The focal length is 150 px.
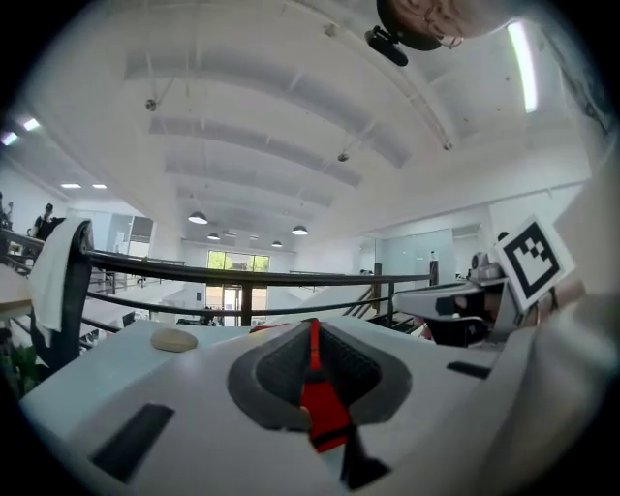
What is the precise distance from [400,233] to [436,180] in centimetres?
249.3

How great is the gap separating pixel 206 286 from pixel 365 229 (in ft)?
24.867

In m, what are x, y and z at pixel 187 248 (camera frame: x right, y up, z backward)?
(-5.870, 0.020, -5.635)

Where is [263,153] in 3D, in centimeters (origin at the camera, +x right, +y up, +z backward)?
(-119.8, 231.2, -306.9)

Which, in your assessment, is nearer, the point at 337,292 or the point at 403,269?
the point at 337,292

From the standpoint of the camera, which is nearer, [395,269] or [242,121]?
[242,121]

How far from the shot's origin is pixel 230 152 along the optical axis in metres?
2.922

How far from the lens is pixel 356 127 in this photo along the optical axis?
2228mm

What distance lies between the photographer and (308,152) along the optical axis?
3.101 m

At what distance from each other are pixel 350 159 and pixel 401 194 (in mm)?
1488

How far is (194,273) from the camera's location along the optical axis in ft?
2.092

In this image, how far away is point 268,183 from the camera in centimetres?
423.5

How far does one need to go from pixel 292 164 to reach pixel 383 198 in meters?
2.504

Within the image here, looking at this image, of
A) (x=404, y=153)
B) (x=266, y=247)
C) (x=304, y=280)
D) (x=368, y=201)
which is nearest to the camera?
(x=304, y=280)

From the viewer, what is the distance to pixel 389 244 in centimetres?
516.8

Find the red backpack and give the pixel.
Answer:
(325, 417)

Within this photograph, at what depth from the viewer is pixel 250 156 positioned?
10.284 feet

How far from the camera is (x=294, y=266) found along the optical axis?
7.483 meters
